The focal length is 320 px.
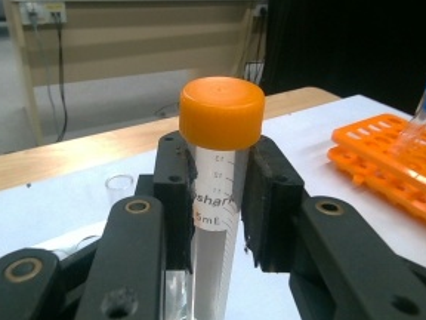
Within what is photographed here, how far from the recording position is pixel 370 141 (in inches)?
15.25

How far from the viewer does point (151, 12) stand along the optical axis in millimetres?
1472

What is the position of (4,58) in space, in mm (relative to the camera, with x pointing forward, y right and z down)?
(2616, -1822, -889)

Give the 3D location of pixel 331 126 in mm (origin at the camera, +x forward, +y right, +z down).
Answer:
(515, 182, -52)

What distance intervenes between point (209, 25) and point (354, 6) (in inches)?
28.29

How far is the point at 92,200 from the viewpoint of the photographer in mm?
311

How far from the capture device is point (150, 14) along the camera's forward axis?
1.471 meters

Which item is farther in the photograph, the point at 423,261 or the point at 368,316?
the point at 423,261

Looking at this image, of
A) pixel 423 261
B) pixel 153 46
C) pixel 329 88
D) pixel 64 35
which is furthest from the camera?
pixel 153 46

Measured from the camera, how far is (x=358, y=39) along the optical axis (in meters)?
1.259

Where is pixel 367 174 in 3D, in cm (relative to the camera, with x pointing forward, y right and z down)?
(37.7, 17.1, 1.6)

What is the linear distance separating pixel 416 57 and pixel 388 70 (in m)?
0.098

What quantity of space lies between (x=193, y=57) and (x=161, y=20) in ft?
0.931

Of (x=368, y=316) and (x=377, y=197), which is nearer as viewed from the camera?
(x=368, y=316)

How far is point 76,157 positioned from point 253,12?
1.606m

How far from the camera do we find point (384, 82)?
121.7cm

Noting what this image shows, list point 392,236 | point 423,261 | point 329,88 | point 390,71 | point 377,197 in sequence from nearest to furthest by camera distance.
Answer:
point 423,261
point 392,236
point 377,197
point 390,71
point 329,88

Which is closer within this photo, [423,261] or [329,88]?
[423,261]

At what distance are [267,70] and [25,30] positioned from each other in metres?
1.057

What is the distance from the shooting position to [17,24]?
117.8 centimetres

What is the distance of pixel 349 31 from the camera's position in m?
1.280

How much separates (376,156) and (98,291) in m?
0.368

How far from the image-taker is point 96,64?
57.29 inches
